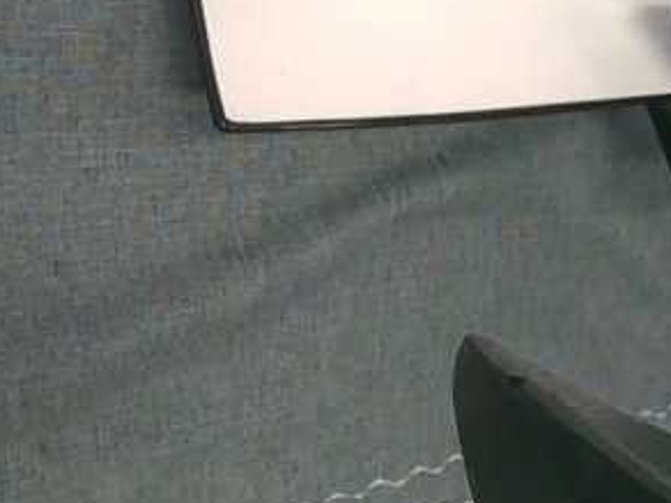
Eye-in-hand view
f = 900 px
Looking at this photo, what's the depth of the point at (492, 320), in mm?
431
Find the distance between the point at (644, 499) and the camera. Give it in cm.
9
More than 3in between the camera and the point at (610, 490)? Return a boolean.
True
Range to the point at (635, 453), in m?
0.10
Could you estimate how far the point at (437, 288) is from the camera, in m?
0.41
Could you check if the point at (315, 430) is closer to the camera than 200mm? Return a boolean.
False
